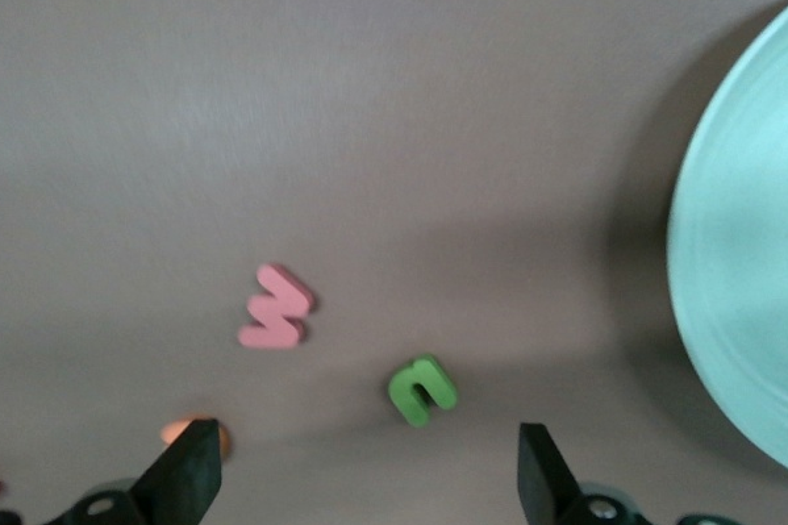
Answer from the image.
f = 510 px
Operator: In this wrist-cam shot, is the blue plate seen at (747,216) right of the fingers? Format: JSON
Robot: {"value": true}
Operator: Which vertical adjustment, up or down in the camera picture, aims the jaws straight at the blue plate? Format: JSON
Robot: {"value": "up"}
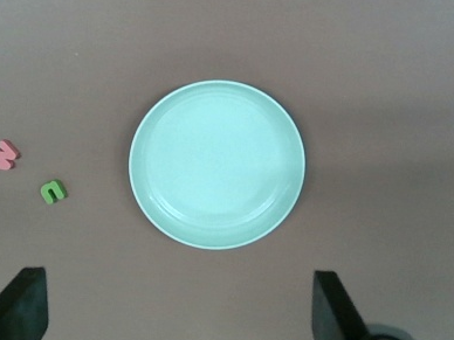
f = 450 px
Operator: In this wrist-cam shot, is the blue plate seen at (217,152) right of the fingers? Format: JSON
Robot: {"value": true}
